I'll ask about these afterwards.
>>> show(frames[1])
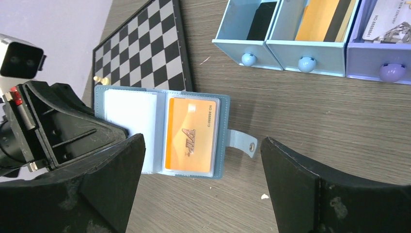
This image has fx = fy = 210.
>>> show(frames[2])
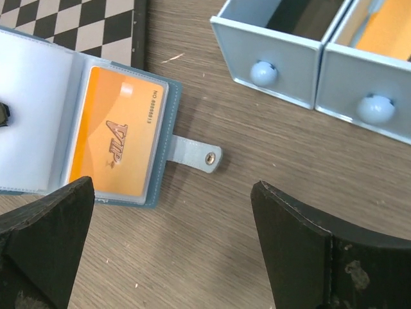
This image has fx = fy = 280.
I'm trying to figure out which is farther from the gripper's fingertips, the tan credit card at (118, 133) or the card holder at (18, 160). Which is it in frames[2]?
the card holder
